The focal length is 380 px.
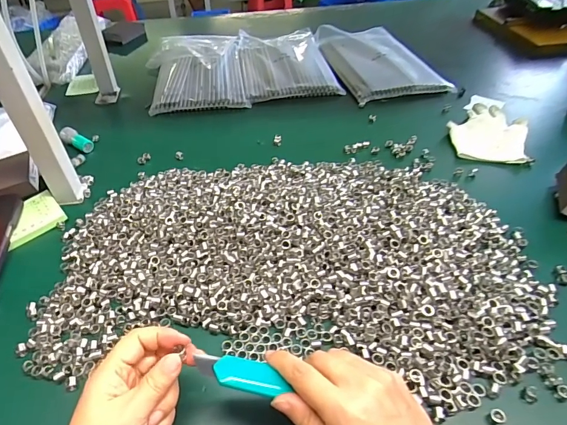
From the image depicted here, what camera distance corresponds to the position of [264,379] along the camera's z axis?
268mm

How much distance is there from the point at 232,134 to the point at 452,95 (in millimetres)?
422

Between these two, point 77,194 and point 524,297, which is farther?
point 77,194

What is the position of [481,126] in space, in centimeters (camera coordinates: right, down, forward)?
(31.0, -13.6, 62.2)

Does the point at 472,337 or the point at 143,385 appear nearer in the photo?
the point at 143,385

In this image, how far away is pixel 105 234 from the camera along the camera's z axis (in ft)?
1.44

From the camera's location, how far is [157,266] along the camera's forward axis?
1.334 ft

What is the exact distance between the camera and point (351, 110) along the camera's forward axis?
707mm

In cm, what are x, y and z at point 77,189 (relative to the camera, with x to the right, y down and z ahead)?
(-29.1, -3.3, 50.9)

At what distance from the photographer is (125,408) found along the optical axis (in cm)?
24.1

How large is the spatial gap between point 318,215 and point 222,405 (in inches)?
8.90

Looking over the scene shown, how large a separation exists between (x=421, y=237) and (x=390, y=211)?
0.181ft

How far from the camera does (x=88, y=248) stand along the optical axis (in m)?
0.42

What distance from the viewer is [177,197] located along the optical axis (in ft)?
1.57

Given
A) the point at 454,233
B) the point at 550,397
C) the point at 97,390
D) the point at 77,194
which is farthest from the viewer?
the point at 77,194

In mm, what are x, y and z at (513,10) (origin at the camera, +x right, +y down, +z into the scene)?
(560, -495, 972)

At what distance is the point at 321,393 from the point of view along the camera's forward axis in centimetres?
24.1

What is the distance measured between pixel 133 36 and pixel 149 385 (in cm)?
99.0

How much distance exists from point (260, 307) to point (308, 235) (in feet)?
0.33

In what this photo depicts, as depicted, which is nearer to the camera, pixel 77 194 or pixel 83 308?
pixel 83 308

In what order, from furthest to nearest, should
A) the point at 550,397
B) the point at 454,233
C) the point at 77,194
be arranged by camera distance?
the point at 77,194 > the point at 454,233 > the point at 550,397

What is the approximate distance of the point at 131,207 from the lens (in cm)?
45.9

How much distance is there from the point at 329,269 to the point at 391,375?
0.491ft
